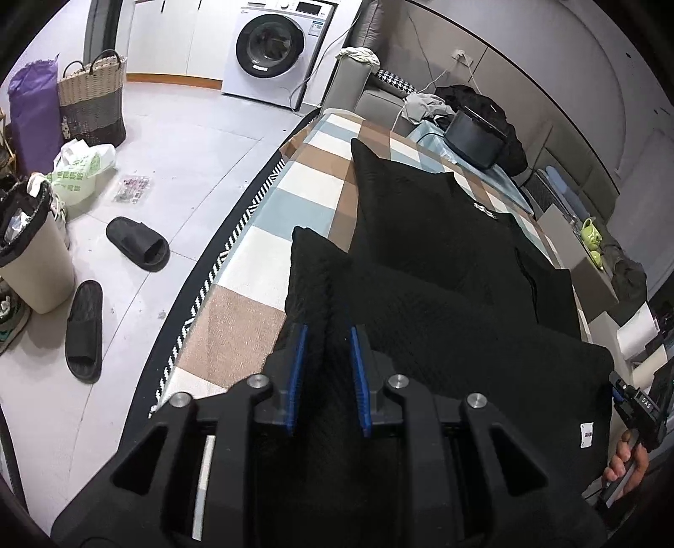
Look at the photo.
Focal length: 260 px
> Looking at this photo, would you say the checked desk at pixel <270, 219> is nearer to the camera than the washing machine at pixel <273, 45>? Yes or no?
yes
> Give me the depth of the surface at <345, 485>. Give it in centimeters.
9.5 centimeters
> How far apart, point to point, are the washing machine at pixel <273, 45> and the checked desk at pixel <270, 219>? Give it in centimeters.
194.6 centimeters
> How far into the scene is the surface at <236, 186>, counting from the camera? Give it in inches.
39.9 inches
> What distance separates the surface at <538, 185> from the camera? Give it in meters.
2.273 meters
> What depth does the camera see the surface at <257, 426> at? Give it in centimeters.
6.1 centimeters
